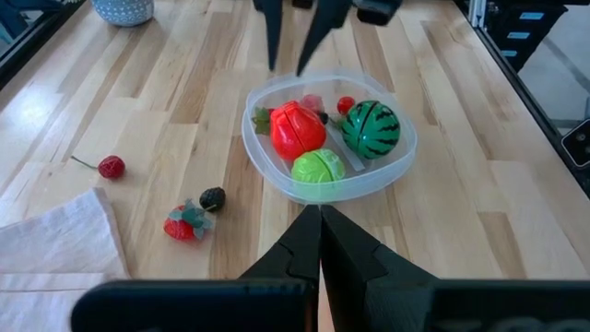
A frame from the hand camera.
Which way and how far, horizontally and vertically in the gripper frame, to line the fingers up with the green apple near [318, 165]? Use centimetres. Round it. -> right: 1 cm, down: 4 cm
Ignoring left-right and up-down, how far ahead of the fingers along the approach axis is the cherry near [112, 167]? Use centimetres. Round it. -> 20 cm
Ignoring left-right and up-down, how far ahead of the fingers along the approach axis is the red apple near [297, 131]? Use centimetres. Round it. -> 20 cm
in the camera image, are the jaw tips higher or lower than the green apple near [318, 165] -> lower
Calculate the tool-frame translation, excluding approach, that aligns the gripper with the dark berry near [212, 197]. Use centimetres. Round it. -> left: 9 cm, down: 7 cm
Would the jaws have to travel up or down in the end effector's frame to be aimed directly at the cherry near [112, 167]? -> down
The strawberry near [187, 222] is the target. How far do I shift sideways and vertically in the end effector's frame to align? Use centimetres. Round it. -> left: 11 cm, down: 8 cm
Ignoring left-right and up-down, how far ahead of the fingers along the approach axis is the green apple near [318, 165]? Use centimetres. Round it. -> 17 cm
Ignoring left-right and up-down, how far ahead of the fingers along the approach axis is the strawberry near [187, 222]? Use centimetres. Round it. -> 14 cm
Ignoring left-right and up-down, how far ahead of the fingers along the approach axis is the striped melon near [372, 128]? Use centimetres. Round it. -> 20 cm
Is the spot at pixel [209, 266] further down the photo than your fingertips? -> yes
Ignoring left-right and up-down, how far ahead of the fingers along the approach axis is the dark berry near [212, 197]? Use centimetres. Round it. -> 17 cm
